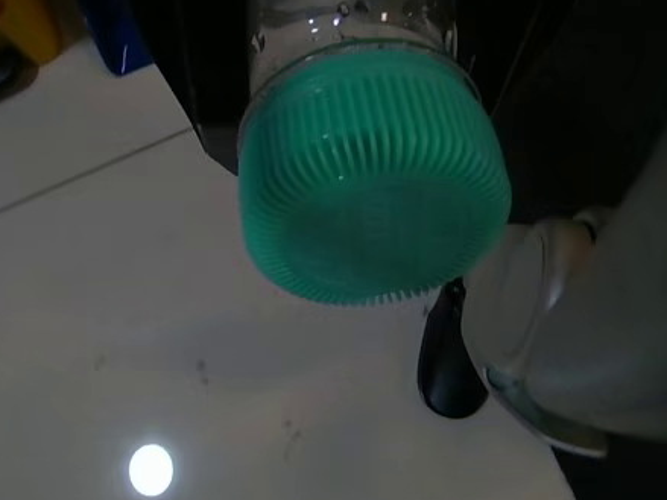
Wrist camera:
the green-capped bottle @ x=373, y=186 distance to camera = 6.3cm.
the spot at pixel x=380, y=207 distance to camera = 6.5cm.
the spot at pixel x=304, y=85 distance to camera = 6.4cm.
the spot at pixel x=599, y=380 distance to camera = 22.4cm.
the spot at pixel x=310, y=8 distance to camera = 6.8cm.
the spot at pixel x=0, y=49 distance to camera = 64.6cm.
